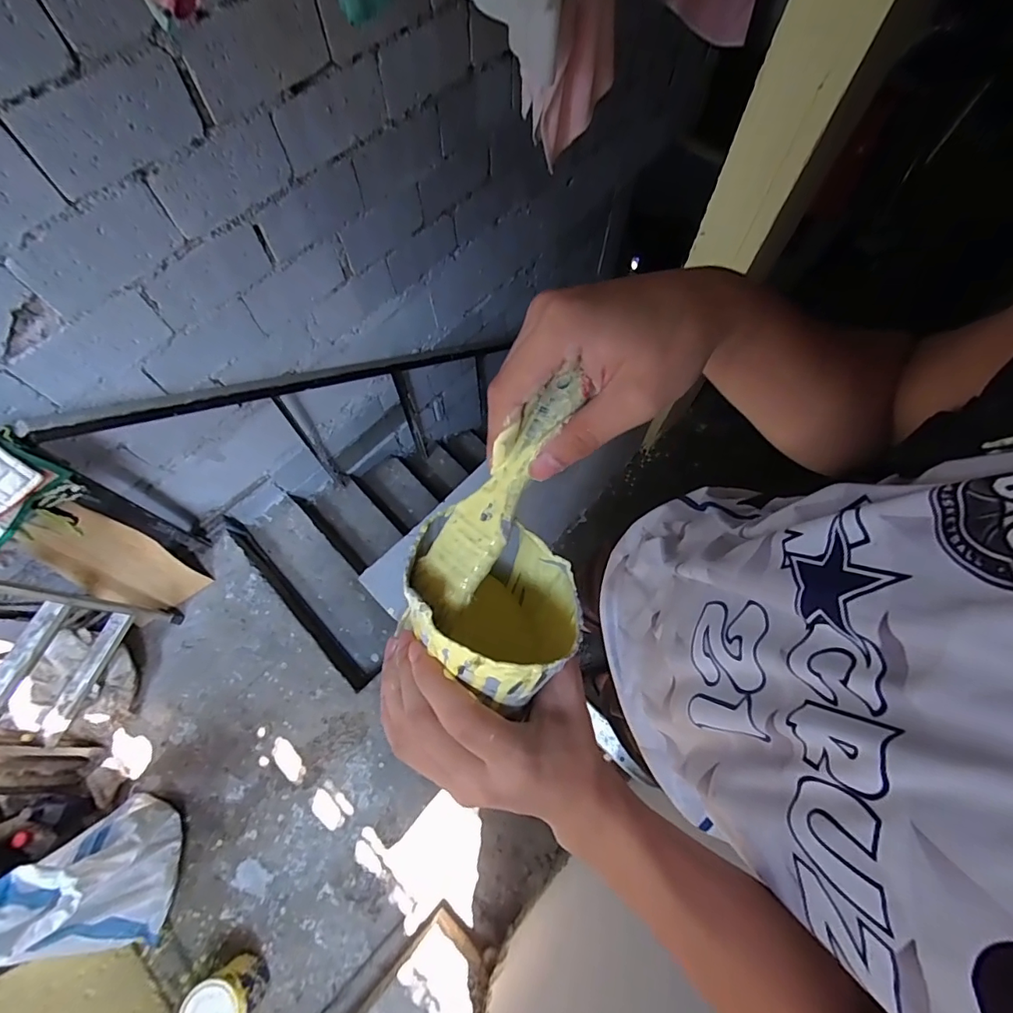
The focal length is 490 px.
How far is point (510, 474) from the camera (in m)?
0.237
